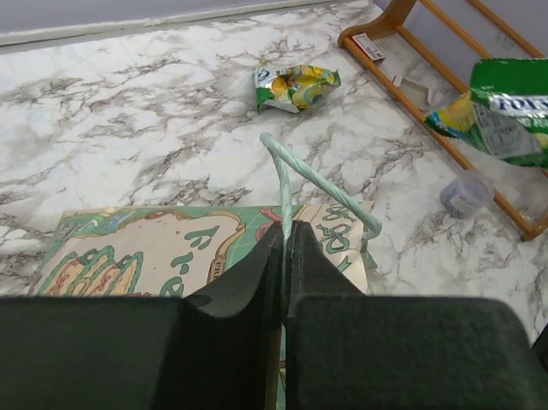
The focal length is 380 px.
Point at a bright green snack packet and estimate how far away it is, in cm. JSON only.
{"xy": [532, 112], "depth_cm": 24.9}
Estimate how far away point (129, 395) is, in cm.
2.8
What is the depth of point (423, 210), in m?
0.576
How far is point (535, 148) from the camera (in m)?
0.261
